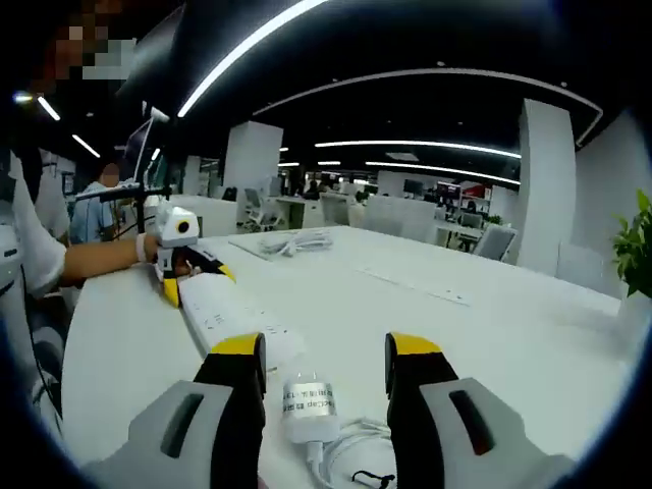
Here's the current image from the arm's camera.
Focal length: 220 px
### Tell me the distance from the viewpoint to the point at (x=446, y=203). [feet] No need to be exact. Reply in plain English.
Looks like 15 ft.

### Which one's nearer, the charger or the point at (x=260, y=116)? Reply in plain English.
The closer one is the charger.

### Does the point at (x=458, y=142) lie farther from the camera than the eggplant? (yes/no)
I don't see an eggplant.

### Tell me the distance from the viewpoint to the point at (x=211, y=232). [feet] No need to be exact. Reply in plain English.
7 ft or so.

